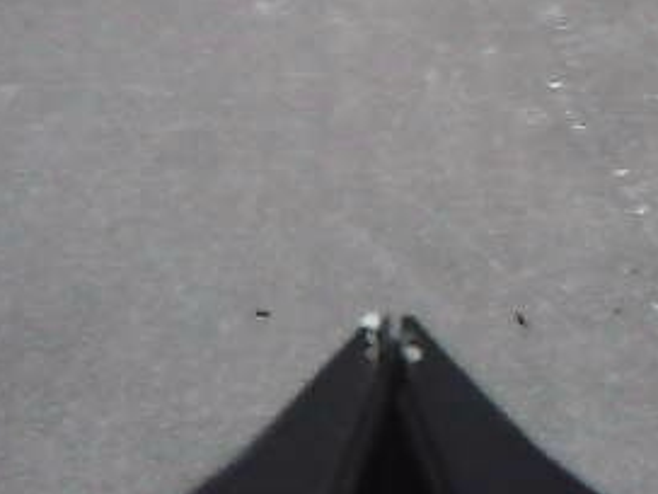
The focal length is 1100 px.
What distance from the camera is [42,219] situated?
0.345m

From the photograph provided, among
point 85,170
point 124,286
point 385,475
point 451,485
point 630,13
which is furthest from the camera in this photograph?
point 630,13

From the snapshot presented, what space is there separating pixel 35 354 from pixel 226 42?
175 mm

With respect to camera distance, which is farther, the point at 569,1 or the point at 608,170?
the point at 569,1

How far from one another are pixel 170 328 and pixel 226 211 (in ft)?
0.174

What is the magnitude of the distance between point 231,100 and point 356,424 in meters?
0.307

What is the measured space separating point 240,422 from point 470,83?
0.600 ft

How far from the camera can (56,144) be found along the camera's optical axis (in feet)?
1.233

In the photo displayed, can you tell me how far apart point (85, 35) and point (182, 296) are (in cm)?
16.4

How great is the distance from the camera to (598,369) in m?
0.294

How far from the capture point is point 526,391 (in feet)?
0.948

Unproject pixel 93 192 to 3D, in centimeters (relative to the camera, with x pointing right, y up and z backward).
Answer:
(-7.5, 1.8, -35.5)

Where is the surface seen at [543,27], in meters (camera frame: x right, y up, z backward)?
(0.089, 0.091, -0.447)

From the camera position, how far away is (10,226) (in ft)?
1.120

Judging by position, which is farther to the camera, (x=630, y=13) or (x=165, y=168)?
(x=630, y=13)

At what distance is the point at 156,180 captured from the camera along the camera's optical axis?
1.180 feet

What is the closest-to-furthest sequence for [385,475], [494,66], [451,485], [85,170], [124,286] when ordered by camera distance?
[451,485], [385,475], [124,286], [85,170], [494,66]

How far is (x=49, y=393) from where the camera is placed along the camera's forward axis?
28.9 cm

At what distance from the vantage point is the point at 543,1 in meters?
0.466

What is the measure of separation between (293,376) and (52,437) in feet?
0.200

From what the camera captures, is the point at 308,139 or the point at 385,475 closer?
the point at 385,475

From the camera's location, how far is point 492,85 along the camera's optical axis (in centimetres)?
40.9

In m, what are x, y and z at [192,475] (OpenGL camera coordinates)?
(-0.032, -0.053, -0.269)
